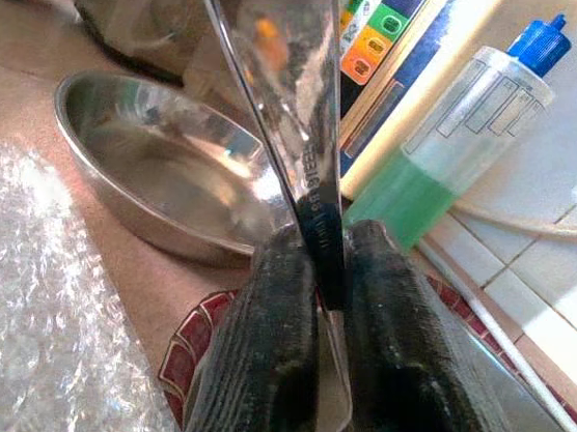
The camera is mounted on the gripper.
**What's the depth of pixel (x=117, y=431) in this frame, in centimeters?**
roughly 10.7cm

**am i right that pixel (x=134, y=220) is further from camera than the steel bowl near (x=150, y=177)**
no

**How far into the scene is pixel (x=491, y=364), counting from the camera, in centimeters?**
roughly 36.2cm

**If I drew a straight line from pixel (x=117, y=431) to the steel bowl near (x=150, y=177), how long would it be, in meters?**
roughly 0.163m

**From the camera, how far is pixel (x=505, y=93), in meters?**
roughly 0.273m

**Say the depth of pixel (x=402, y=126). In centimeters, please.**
roughly 32.3cm

